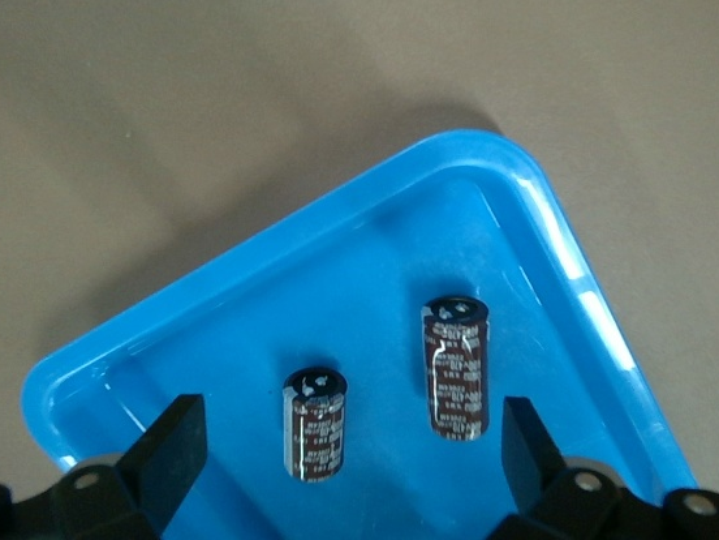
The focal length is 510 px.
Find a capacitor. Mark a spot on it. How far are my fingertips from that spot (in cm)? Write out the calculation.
Where the fingertips would meet: at (354, 423), depth ≈ 16.4 cm
Capacitor: at (313, 390), depth ≈ 23.6 cm
Ahead = object depth - fingertip depth = 23.6 - 16.4 = 7.2 cm
Right of the fingertips ≈ -2.4 cm
Down from the fingertips ≈ 1.2 cm
Total distance = √(ahead² + right² + down²) = √(7.2² + (-2.4)² + 1.2²) = 7.7 cm
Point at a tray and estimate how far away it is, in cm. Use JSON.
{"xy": [455, 217], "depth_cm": 22.8}
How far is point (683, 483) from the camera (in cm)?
23.1
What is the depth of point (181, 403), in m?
0.14
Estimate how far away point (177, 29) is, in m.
0.21
